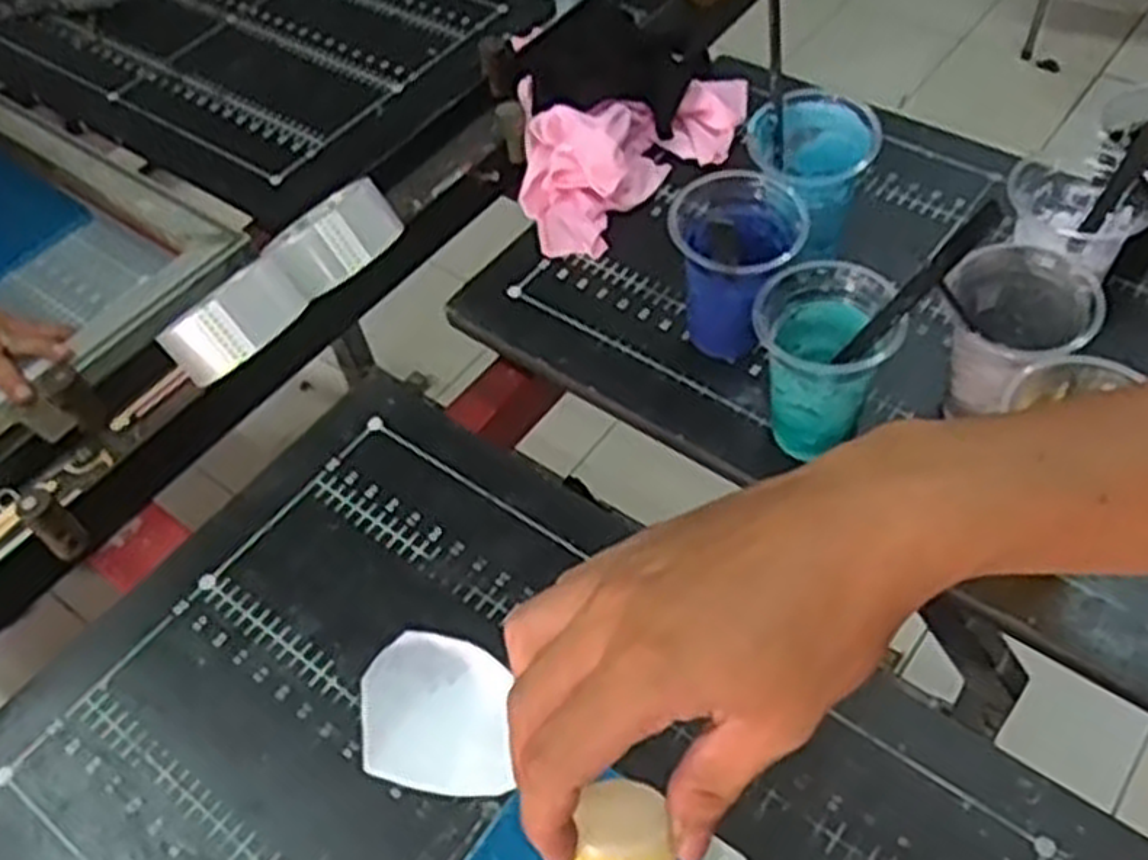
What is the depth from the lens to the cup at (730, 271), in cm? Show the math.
Edges: (732, 170), (732, 363)
True size across the line of sight ~ 13.4 cm
Size in the image = 363 - 170 = 193 px
Focal length ~ 1060 px
Depth = focal length * true size / size in the image = 1060 * 13.4 / 193 = 73.6 cm
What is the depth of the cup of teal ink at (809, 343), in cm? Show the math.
Edges: (809, 260), (809, 461)
True size across the line of sight ~ 12.9 cm
Size in the image = 461 - 260 = 201 px
Depth = focal length * true size / size in the image = 1060 * 12.9 / 201 = 68.0 cm
